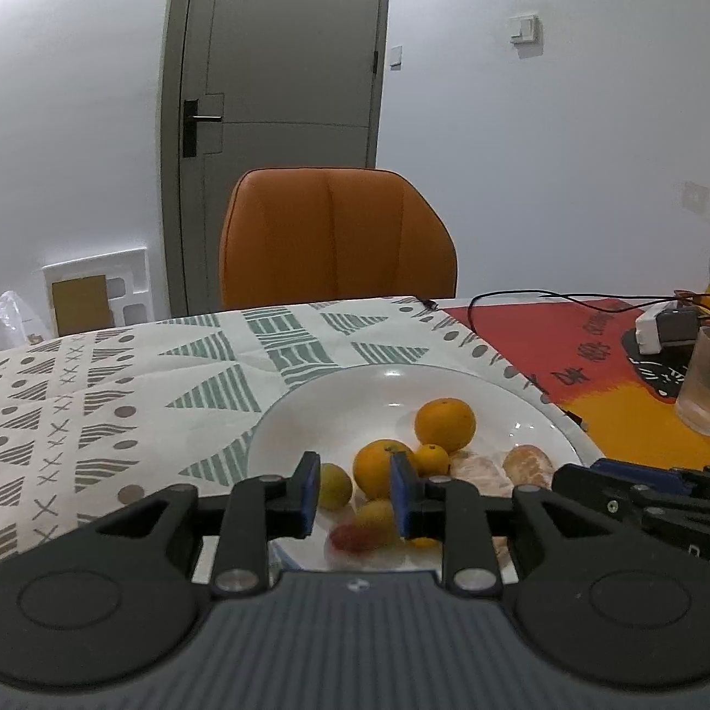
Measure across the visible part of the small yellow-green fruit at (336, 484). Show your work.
True span ≈ 2.8 cm
Edges: (334, 513), (338, 465)
Span in pixels = √((338 − 334)² + (513 − 465)²) = 48 px
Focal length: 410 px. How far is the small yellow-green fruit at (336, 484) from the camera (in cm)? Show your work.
Distance = focal length × true span ÷ span in pixels = 410 × 2.8 ÷ 48 = 23.9 cm
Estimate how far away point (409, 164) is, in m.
1.394
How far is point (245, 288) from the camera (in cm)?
61.9
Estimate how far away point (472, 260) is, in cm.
120.1
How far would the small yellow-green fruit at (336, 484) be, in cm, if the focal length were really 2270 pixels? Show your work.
Distance = focal length × true span ÷ span in pixels = 2270 × 2.8 ÷ 48 = 132.4 cm
